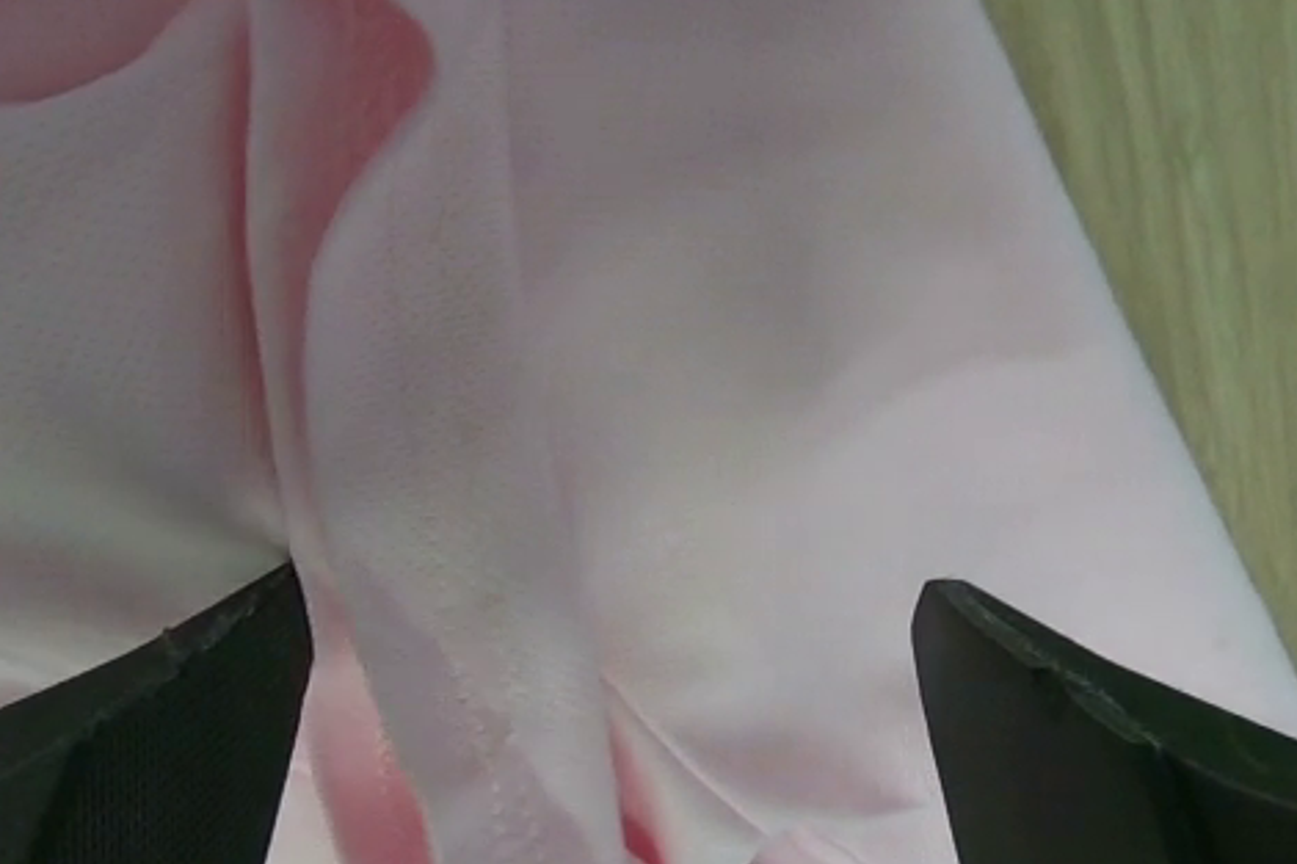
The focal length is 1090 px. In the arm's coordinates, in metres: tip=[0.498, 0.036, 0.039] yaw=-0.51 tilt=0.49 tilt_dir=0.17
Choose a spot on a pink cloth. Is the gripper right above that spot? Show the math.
Pink cloth: pixel (517, 211)
Where the gripper would land: (576, 528)
Error right in the image ≈ -0.005 m
Error up in the image ≈ 0.049 m
Image right, in the arm's axes = (cos(yaw), sin(yaw)) = (cos(-0.51), sin(-0.51)) = (0.873, -0.488)
Image up, in the arm's axes = (-sin(yaw), cos(yaw)) = (0.488, 0.873)
Move = error right × image right + error up × image up = -0.005 × (0.873, -0.488) + 0.049 × (0.488, 0.873) = (0.020, 0.045) m
New position = tip + move = (0.498, 0.036) + (0.020, 0.045) = (0.518, 0.081) m
Distance to move = √(0.020² + 0.045²) = 0.049 m
Lined up (within 0.02 m)? 0.049 ≥ 0.02, so no
